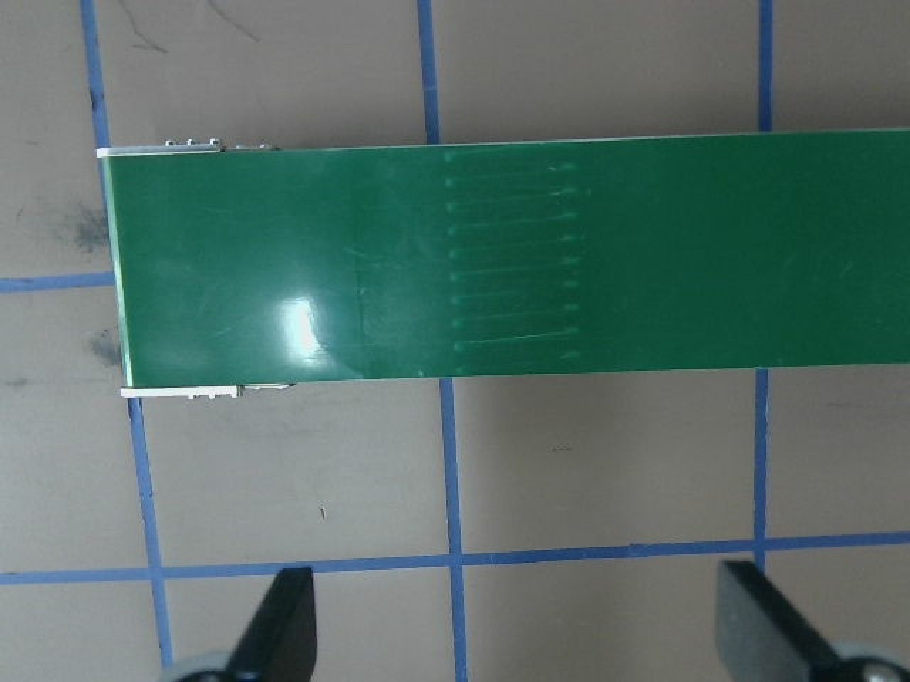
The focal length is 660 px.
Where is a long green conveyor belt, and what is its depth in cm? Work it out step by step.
Location: (728, 249)
Edges: (506, 144), (513, 373)
Size in pixels = √((513 - 506)² + (373 - 144)²) = 229 px
Real size ≈ 14.6 cm
Distance from the camera = focal length · real size / size in pixels = 660 · 14.6 / 229 = 42.1 cm
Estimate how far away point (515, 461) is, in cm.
51.1
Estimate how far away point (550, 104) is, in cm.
47.6
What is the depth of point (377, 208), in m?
0.417
